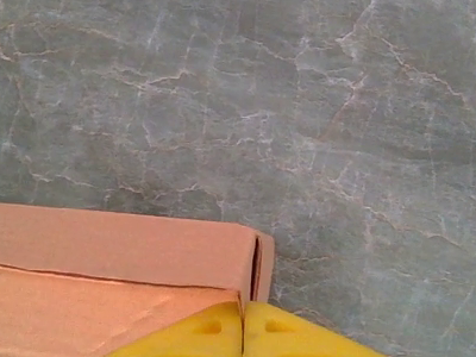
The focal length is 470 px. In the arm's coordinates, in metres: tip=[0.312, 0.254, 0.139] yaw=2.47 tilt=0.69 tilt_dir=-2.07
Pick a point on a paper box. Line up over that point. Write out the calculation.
Paper box: at (10, 290)
Where the gripper would land: (284, 287)
Error right in the picture: about -0.058 m
Error up in the picture: about 0.006 m
Picture right, in the arm's axes = (cos(yaw), sin(yaw)) = (cos(2.47), sin(2.47)) = (-0.783, 0.622)
Picture up, in the arm's axes = (-sin(yaw), cos(yaw)) = (-0.622, -0.783)
Move = error right * picture right + error up * picture up = -0.058 * (-0.783, 0.622) + 0.006 * (-0.622, -0.783) = (0.042, -0.041) m
Target = tip + move = (0.312, 0.254) + (0.042, -0.041) = (0.354, 0.213) m
Length of the move = sqrt(0.042^2 + (-0.041)^2) = 0.059 m
Lined up already (within 0.02 m)? 0.059 >= 0.02, so no
